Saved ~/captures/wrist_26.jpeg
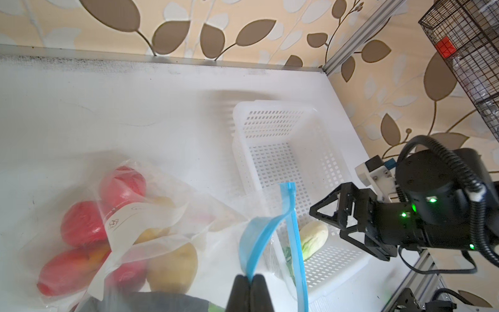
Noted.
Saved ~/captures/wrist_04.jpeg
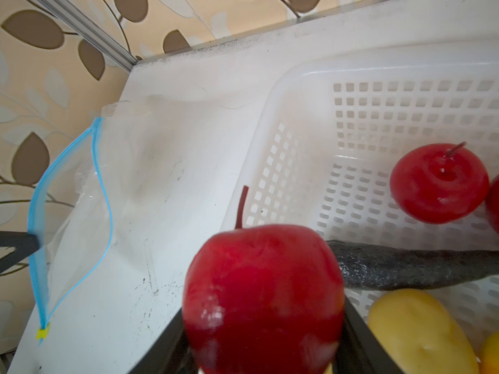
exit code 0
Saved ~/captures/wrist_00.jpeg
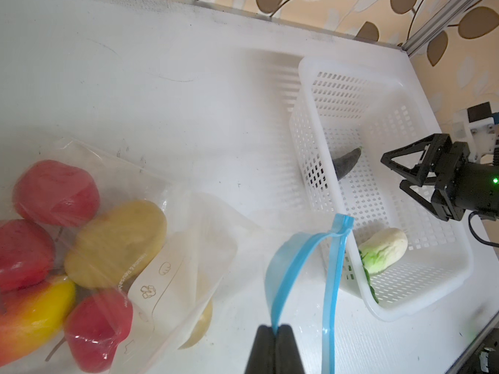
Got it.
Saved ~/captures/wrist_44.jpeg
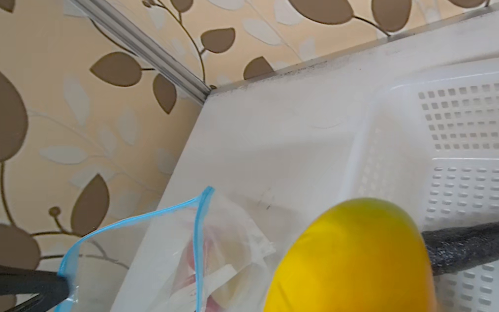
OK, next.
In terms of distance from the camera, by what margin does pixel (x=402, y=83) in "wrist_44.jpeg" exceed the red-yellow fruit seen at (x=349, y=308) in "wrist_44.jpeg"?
237 millimeters

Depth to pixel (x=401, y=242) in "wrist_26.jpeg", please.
279 millimeters

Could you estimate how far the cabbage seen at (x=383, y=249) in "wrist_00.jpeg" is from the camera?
354 millimeters

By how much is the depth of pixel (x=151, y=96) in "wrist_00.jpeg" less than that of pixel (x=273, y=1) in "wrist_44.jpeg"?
221 millimeters

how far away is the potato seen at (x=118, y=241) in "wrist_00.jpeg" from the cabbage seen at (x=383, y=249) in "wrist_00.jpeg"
349 millimeters

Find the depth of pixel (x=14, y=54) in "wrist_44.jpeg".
702 millimeters

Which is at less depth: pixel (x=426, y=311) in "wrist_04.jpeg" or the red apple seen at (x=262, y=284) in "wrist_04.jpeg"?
the red apple seen at (x=262, y=284) in "wrist_04.jpeg"

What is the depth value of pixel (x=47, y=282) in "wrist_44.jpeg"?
301 millimeters

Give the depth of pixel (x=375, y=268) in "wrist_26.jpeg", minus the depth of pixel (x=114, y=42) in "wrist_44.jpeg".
-251 millimeters

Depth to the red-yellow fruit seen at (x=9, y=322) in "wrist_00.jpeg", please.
189 millimeters

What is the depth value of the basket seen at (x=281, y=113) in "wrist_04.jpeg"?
185 millimeters

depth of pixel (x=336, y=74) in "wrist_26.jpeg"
894 millimeters

